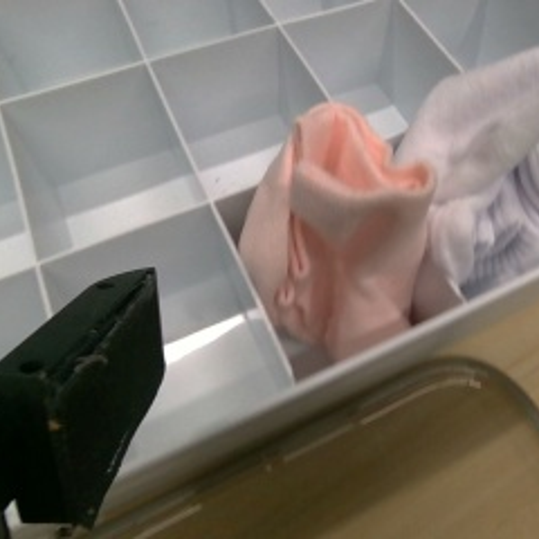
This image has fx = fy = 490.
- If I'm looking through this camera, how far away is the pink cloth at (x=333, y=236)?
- The depth is 14.7 cm.
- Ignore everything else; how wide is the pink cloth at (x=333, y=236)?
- Maybe 5.9 cm.
